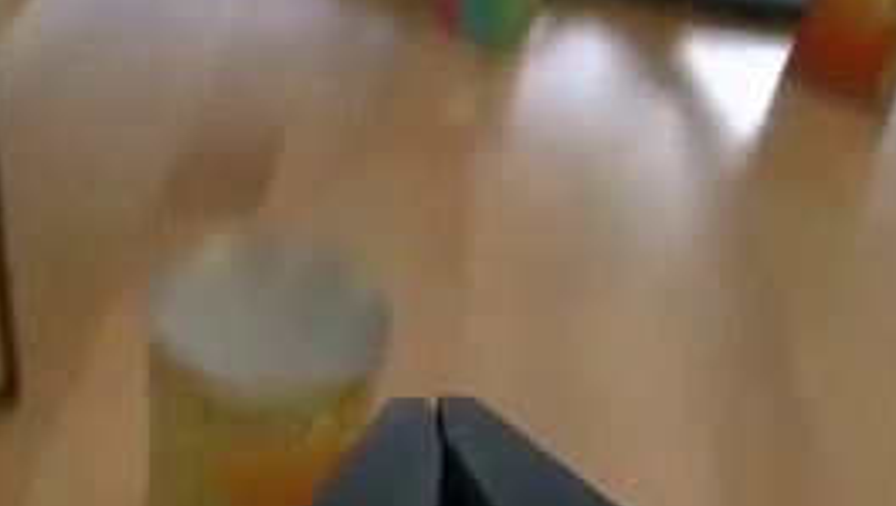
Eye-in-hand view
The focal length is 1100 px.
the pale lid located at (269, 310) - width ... 2.5 inches.
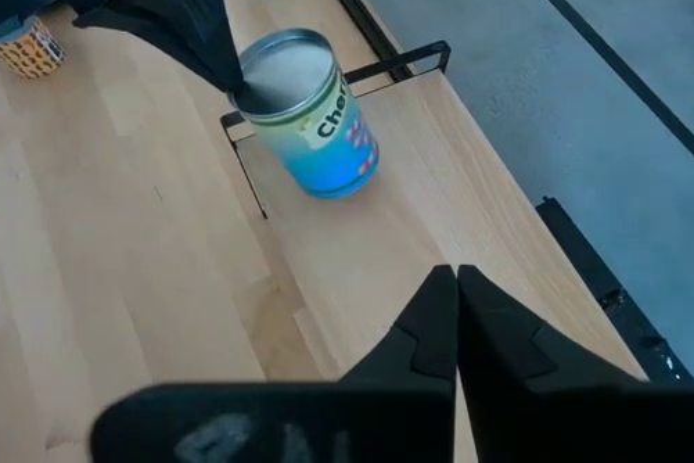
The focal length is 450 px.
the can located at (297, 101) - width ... 2.4 inches.
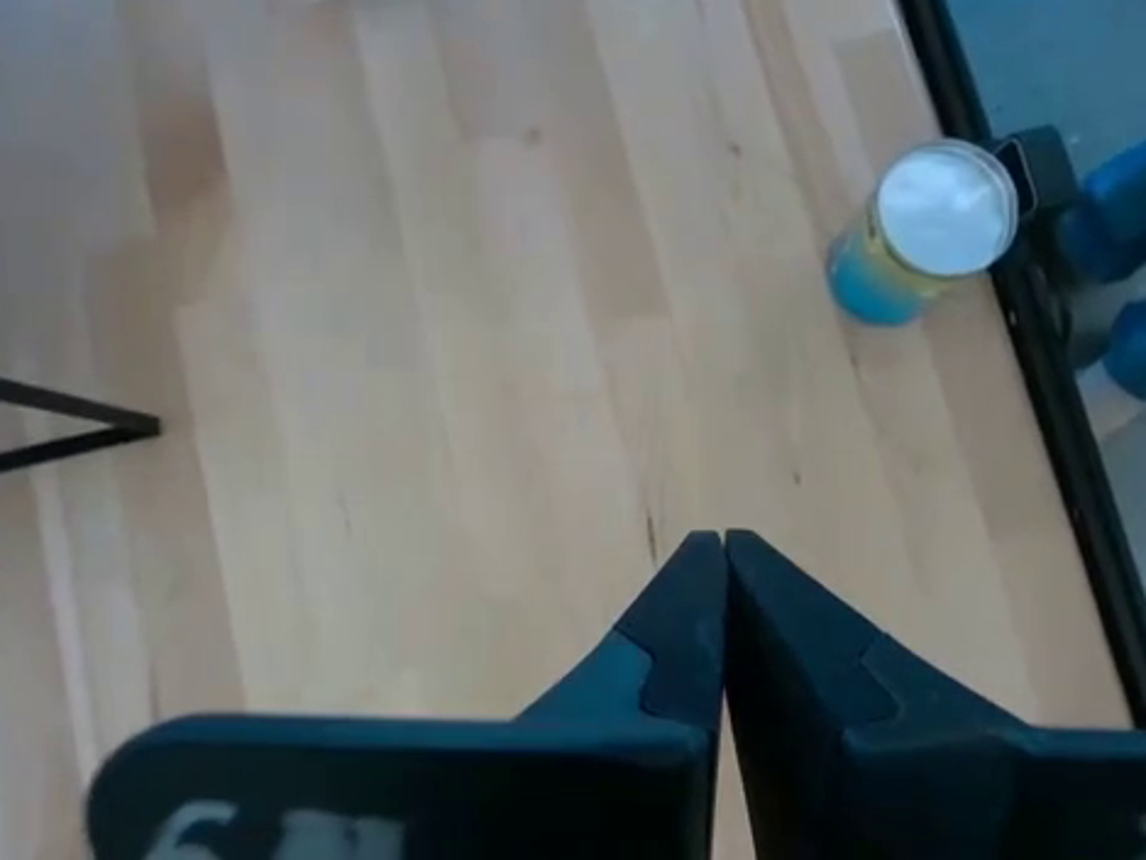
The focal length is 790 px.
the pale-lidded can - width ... 2.3 inches.
